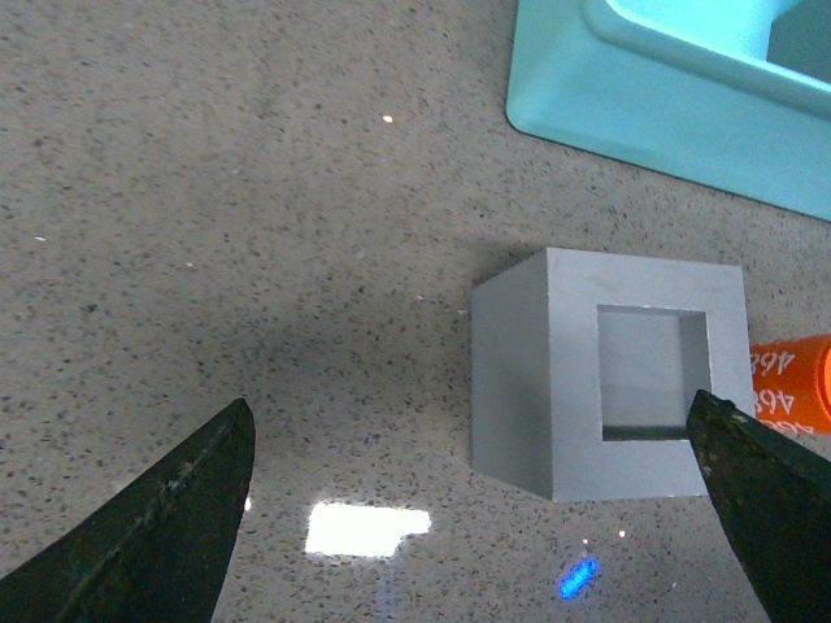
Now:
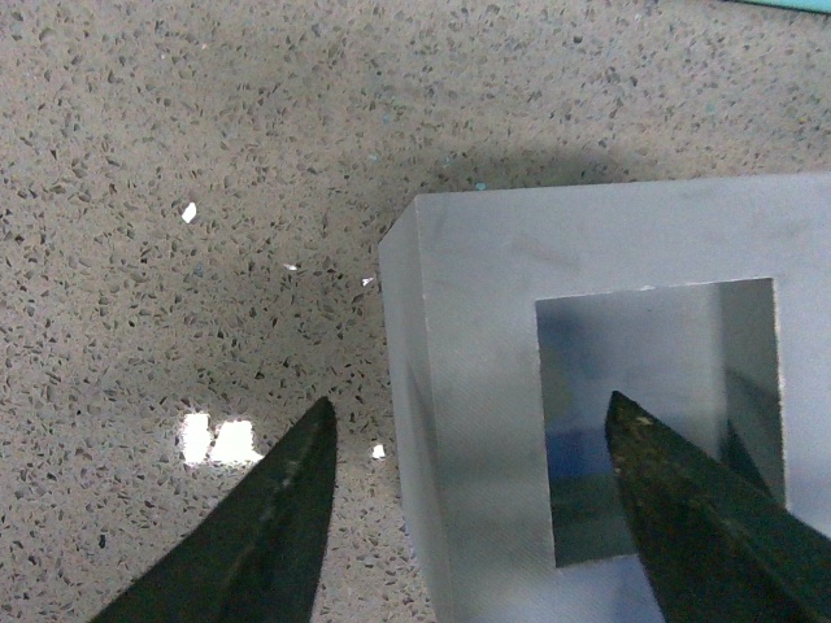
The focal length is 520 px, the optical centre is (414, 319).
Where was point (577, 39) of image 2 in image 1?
[593, 187]
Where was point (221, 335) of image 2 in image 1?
[369, 332]
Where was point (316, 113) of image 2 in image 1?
[442, 207]
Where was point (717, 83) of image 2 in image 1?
[672, 223]
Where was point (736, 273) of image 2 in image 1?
[689, 306]
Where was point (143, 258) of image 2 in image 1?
[329, 277]
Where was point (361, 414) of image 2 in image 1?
[450, 397]
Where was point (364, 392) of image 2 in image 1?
[453, 383]
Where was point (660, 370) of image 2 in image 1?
[649, 360]
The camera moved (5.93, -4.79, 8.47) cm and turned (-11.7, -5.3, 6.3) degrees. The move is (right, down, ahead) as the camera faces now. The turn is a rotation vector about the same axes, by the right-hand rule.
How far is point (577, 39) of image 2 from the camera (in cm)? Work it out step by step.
In image 1: (593, 187)
Lens distortion: small
With the camera's turn undone = (593, 187) rotated by (11.7, 5.3, -6.3) degrees = (643, 34)
Shift in x = 643 − 577 = 66 px
Pixels from centre = 643 − 414 = 229 px
Depth = (focal length × move right − pixels from centre × move ahead) / shift = (520 × 5.93 − 229 × 8.47) / 66 = (3083.6 − 1939.63) / 66 = 1143.97 / 66 = 17.3 cm
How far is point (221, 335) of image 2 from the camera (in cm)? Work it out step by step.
In image 1: (369, 332)
Lens distortion: small
With the camera's turn undone = (369, 332) rotated by (11.7, 5.3, -6.3) degrees = (413, 227)
Shift in x = 413 − 221 = 192 px
Pixels from centre = 413 − 414 = -1 px
Depth = (focal length × move right − pixels from centre × move ahead) / shift = (520 × 5.93 − (-1) × 8.47) / 192 = (3083.6 − (-8.47)) / 192 = 3092.07 / 192 = 16.1 cm
